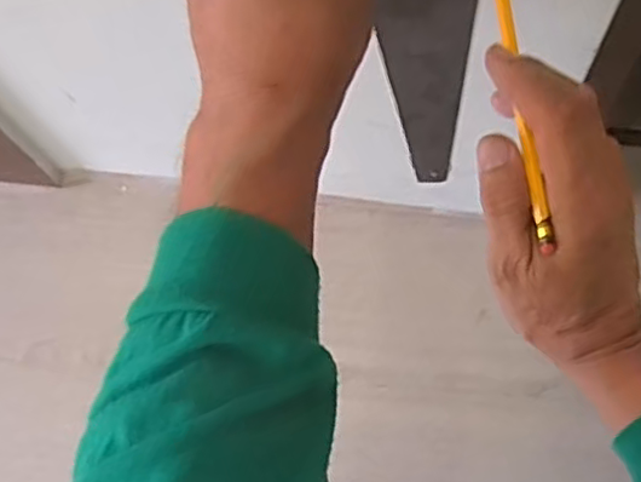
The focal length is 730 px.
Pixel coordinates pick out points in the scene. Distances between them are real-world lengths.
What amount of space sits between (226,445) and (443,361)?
1.570ft

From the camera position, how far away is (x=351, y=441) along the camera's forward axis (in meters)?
0.65

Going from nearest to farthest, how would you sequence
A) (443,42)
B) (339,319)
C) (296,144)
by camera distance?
(296,144), (443,42), (339,319)

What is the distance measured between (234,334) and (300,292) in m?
0.03

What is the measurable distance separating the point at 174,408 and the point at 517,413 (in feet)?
1.64

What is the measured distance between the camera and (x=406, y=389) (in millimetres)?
664

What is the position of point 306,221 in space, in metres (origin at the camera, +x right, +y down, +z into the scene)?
(-0.005, -0.007, 0.279)

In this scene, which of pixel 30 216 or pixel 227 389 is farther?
pixel 30 216

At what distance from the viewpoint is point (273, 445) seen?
0.727 feet

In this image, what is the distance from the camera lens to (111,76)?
60.0cm

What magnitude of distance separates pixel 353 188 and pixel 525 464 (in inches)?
12.09

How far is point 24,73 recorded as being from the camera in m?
0.58

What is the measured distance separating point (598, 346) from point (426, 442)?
0.32 metres

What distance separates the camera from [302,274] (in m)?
0.26

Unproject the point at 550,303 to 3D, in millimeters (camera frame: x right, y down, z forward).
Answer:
(117, 32, 363)

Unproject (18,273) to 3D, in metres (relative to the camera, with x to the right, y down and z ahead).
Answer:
(-0.285, 0.033, 0.731)

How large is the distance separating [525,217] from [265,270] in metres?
0.17

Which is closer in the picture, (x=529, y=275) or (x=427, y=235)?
(x=529, y=275)

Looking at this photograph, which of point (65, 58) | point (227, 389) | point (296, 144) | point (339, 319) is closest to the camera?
point (227, 389)

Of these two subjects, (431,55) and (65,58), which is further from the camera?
(65,58)

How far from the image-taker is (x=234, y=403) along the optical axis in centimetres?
22.0

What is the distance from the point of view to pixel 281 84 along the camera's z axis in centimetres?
27.2

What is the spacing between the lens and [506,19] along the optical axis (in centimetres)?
36.6
